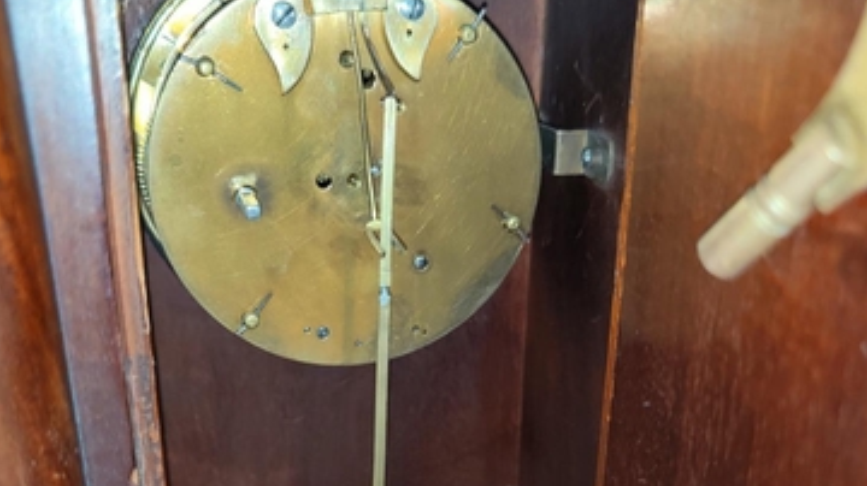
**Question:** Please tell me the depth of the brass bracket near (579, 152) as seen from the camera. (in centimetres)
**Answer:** Close to 43.8 cm.

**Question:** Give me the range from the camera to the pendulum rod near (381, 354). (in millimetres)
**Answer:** Around 434 mm.

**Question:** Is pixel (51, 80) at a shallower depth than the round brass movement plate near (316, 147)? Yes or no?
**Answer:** Yes.

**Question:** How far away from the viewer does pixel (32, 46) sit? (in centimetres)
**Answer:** I'd estimate 31.6 cm.

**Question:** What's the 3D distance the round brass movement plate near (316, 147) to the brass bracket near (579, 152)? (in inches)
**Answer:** Roughly 3.0 in.

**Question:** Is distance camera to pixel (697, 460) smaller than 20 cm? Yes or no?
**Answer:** No.

